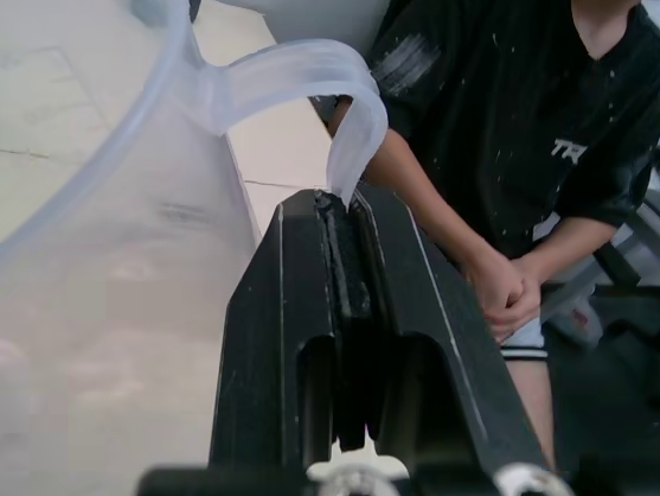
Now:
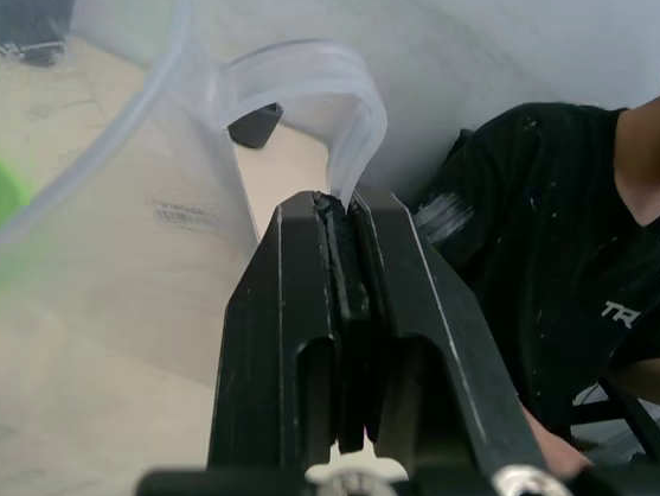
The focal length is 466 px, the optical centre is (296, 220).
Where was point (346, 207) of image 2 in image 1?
on the gripper
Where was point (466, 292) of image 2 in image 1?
on the gripper
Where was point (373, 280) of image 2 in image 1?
on the gripper
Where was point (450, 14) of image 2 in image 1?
out of view
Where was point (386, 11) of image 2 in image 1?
out of view
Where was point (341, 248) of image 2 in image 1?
on the gripper
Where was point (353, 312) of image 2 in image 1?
on the gripper
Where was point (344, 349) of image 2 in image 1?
on the gripper
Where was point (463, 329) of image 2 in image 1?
on the gripper
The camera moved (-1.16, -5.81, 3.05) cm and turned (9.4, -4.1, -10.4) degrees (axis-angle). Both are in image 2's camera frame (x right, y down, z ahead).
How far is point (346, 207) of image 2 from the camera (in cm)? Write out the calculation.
Match in image 1: it moves with the camera, so can't triangulate
Estimated depth ≈ 8.0 cm
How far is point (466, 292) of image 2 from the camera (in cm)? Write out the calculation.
Match in image 1: it moves with the camera, so can't triangulate
Estimated depth ≈ 6.4 cm
